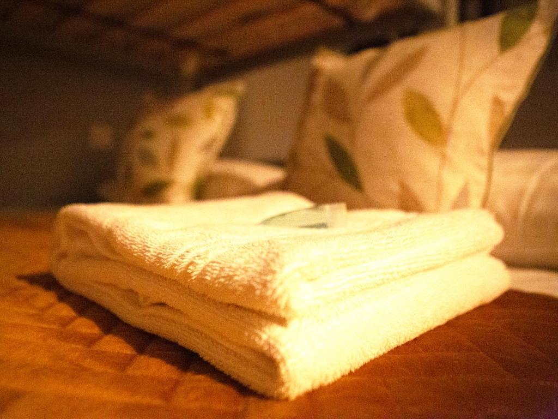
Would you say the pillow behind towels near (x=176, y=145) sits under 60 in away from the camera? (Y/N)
Y

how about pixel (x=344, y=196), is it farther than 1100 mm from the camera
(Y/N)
N

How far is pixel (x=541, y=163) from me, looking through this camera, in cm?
Looking through the camera, pixel (x=541, y=163) is about 66.8 cm away.

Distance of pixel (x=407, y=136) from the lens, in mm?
From where the picture was taken, pixel (x=407, y=136) is about 683 mm away.

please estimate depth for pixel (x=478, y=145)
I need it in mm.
From where the picture was taken, pixel (x=478, y=145) is about 658 mm away.

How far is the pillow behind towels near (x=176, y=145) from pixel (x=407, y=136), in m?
The 3D distance between the pillow behind towels near (x=176, y=145) and pixel (x=407, y=136) comes to 0.574 m.

